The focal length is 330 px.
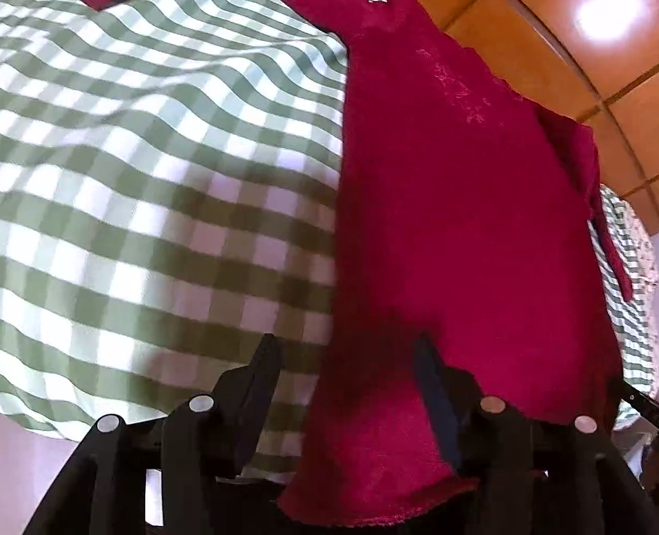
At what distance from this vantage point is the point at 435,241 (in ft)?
0.62

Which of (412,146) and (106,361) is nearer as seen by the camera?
(106,361)

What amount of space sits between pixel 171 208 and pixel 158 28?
0.16 m

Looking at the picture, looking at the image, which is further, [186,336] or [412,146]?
[412,146]

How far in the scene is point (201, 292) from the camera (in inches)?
5.20

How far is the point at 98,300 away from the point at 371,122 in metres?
0.20

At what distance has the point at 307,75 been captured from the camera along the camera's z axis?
8.47 inches

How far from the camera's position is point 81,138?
0.400ft

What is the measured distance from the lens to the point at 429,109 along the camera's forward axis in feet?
0.82

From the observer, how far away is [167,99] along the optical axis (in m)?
0.15

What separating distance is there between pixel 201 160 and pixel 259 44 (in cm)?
12.7

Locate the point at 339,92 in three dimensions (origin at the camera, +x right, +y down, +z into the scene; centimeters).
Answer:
(0.7, -13.5, 22.7)

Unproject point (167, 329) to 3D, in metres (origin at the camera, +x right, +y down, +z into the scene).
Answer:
(-0.065, 0.025, 0.120)

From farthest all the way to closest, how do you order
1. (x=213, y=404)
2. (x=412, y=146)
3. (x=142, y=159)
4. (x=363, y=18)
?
(x=363, y=18) > (x=412, y=146) > (x=142, y=159) > (x=213, y=404)

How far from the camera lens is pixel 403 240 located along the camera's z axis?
0.18 m

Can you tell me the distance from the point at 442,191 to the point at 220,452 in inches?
8.02

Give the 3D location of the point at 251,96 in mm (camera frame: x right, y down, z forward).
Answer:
(-50, -106, 181)

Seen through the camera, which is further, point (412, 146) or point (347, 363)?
point (412, 146)

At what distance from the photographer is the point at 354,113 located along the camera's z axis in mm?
220

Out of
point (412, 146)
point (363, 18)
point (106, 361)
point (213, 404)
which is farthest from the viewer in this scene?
point (363, 18)

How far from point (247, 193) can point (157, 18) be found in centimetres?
17.3

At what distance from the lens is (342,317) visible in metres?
0.16

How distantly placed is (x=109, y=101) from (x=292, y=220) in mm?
130
